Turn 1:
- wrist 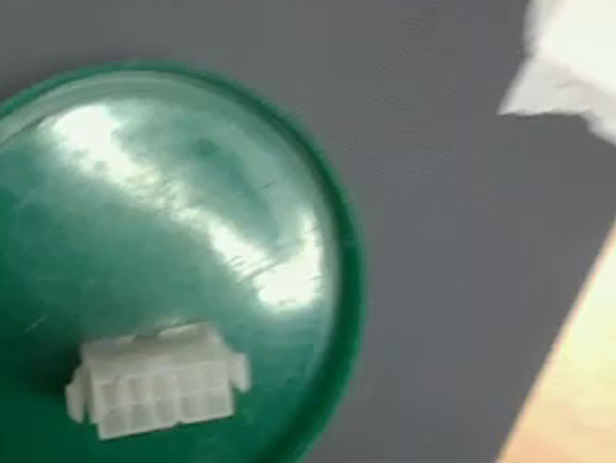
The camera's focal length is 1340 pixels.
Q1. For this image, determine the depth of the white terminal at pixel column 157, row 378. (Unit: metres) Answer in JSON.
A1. {"estimate_m": 0.227}

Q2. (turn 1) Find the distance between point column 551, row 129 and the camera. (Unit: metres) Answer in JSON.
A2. {"estimate_m": 0.267}

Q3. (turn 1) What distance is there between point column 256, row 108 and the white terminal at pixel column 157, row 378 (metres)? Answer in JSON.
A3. {"estimate_m": 0.053}

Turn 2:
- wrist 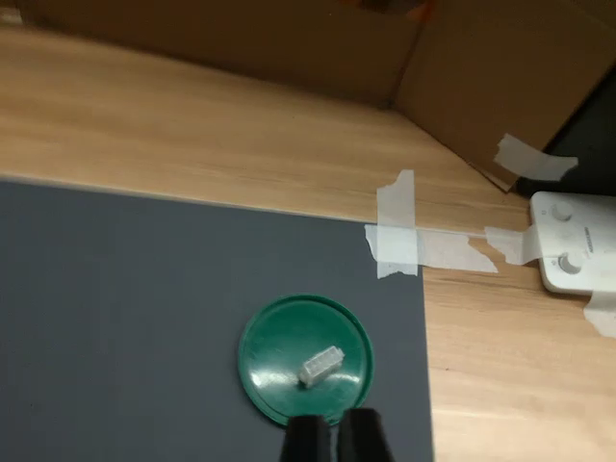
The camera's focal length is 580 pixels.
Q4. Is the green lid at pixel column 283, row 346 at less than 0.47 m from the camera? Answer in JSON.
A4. {"estimate": true}

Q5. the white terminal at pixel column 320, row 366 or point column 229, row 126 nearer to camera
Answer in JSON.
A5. {"estimate": "white terminal at pixel column 320, row 366"}

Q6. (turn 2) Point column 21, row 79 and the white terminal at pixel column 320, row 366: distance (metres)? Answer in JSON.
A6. {"estimate_m": 0.318}

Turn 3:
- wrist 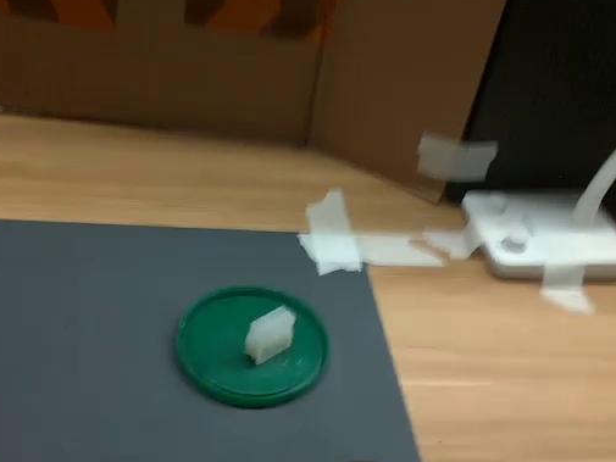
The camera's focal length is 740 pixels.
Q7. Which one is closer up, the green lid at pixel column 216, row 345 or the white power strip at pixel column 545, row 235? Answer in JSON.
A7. {"estimate": "green lid"}

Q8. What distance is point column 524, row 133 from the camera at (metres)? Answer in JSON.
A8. {"estimate_m": 0.538}

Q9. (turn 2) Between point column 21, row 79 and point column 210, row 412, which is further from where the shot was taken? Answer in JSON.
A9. {"estimate": "point column 21, row 79"}

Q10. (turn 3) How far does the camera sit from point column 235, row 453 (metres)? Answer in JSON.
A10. {"estimate_m": 0.360}

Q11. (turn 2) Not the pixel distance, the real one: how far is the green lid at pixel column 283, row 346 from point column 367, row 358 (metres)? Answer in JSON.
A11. {"estimate_m": 0.055}

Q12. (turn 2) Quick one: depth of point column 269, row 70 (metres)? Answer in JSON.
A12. {"estimate_m": 0.484}

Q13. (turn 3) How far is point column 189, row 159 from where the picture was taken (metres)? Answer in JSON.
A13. {"estimate_m": 0.570}

